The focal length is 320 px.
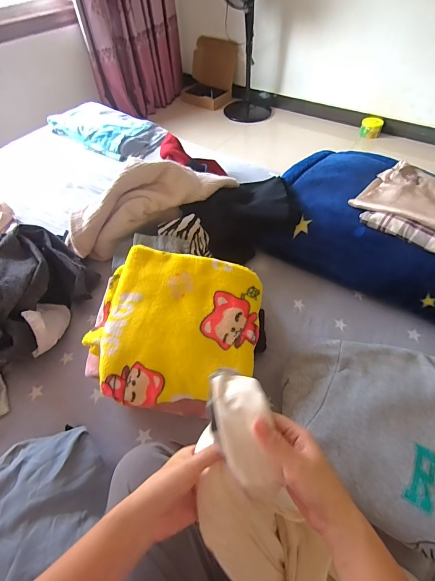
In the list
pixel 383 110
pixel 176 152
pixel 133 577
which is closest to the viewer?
pixel 133 577

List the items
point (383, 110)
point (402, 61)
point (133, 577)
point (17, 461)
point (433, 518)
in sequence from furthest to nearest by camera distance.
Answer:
1. point (383, 110)
2. point (402, 61)
3. point (17, 461)
4. point (433, 518)
5. point (133, 577)

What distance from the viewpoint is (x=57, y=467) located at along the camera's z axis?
0.531 m

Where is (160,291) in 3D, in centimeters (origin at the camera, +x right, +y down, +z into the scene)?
(-10.7, 0.3, 59.4)

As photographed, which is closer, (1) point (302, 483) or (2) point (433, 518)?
(1) point (302, 483)

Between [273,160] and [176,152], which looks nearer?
[176,152]

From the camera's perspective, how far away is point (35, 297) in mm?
707

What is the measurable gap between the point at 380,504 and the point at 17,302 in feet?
2.449

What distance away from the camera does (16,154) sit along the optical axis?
129.8 cm

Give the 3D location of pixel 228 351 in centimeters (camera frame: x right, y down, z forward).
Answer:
(1.9, 10.6, 55.0)

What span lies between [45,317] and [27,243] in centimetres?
20.0

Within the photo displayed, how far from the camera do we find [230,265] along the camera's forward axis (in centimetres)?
62.4

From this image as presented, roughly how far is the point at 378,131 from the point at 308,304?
2.173m

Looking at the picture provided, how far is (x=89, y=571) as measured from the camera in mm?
284

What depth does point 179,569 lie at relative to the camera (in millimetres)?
414

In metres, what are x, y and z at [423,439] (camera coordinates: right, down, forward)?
(0.326, 0.235, 0.501)

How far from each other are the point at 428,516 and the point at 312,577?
0.182m

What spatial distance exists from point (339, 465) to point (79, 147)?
4.739 feet

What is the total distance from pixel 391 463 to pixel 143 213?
726 mm

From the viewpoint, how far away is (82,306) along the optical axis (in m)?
0.829

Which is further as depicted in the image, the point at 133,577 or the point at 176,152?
the point at 176,152

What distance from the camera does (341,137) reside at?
8.137 ft

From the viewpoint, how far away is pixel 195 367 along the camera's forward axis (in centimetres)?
54.1
